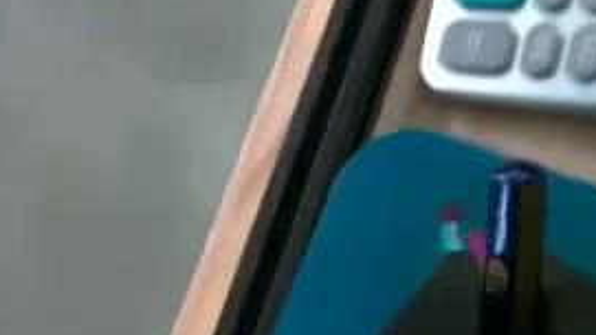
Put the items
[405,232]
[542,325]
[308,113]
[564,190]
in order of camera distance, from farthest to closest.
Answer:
[308,113], [405,232], [564,190], [542,325]

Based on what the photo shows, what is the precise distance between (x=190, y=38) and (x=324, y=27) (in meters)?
1.035

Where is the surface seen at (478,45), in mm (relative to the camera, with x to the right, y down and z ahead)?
(55, -37, 210)

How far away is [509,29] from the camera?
20.7 centimetres

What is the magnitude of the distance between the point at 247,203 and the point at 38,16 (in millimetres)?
1283

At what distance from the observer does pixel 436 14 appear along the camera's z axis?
22.4cm

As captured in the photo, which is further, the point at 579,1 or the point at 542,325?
the point at 579,1

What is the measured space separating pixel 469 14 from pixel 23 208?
1.202 metres

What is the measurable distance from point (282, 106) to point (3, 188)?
1.193 metres

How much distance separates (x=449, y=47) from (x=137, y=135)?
1.068 meters

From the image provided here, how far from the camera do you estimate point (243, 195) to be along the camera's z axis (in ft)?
0.797

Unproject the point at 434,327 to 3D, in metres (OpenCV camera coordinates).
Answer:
(0.015, 0.017, 0.076)

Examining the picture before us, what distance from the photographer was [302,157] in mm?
238

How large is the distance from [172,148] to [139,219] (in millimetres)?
122

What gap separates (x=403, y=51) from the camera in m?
0.237

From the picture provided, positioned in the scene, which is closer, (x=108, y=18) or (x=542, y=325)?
(x=542, y=325)

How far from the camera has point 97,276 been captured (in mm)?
1205

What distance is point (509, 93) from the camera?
7.99 inches

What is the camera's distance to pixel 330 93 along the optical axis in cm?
23.8

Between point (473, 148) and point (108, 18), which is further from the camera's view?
point (108, 18)

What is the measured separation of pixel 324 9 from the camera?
0.246m

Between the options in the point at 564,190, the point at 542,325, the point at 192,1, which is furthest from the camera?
the point at 192,1

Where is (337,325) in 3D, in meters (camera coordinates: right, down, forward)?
(0.011, 0.041, 0.187)
